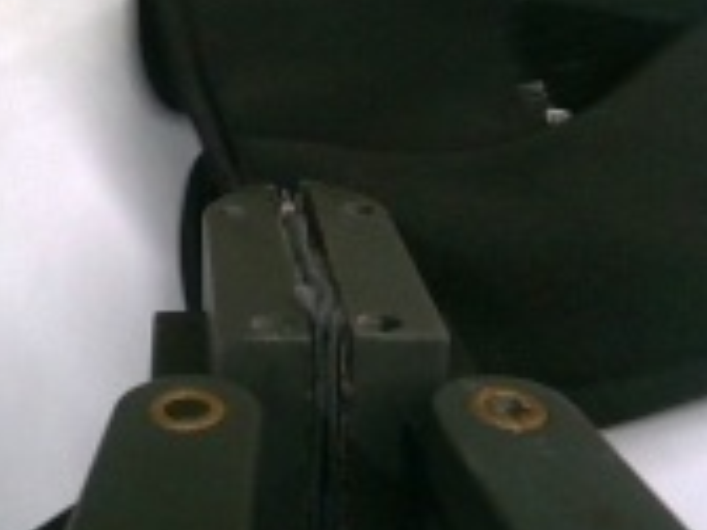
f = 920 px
### How far off is the black glove near column 683, row 107 from whoever took this picture (centimeters)? Just the number.
12.7

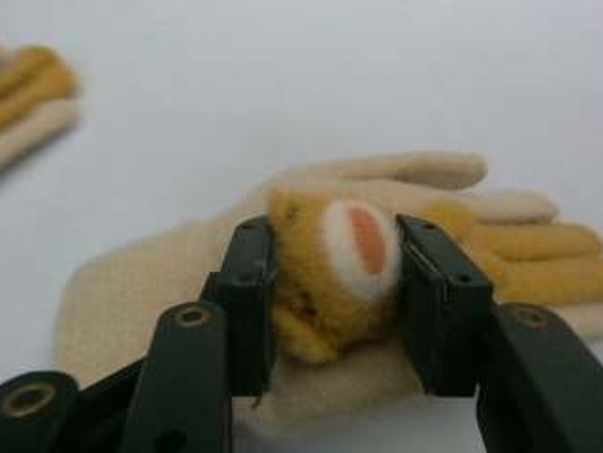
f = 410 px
### How far off is the glove near column 130, row 301 from whoever took this picture (centimeters)? Just the number.
13.3

